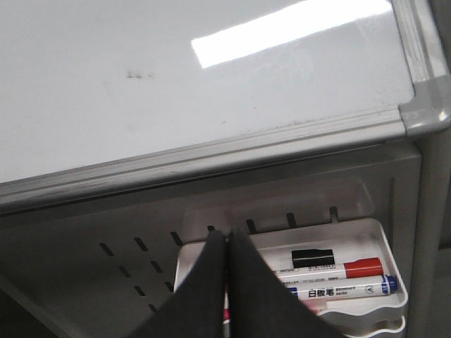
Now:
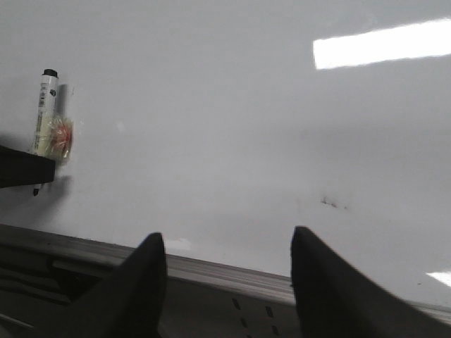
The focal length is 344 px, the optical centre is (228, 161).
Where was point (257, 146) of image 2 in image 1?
[54, 42]
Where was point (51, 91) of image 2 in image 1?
out of view
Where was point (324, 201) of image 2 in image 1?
[130, 76]
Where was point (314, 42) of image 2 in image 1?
out of view
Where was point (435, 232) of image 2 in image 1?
[227, 71]
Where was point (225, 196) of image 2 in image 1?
[31, 103]
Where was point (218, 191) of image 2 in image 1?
[23, 100]
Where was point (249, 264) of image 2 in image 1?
[69, 163]
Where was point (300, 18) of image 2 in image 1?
out of view
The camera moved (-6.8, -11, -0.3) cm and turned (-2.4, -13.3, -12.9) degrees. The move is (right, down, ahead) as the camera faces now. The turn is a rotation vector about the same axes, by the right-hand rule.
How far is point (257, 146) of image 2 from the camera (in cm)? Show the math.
In image 1: (54, 42)
Lens distortion: small
Corrected for the turn = (54, 42) rotated by (2.4, 13.3, 12.9) degrees = (172, 10)
Shift in y = 10 - 146 = -136 px
Pixels from centre = 10 - 161 = -151 px
Depth = (focal length * move down - pixels from centre * move ahead) / shift = (344 * (-11) - (-151) * (-0.3)) / (-136) = (-3784 - 45.3) / (-136) = -3829.3 / (-136) = 28.2 cm
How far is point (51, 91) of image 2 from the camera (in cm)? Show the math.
In image 1: out of view, so can't triangulate
Depth ~ 36.5 cm
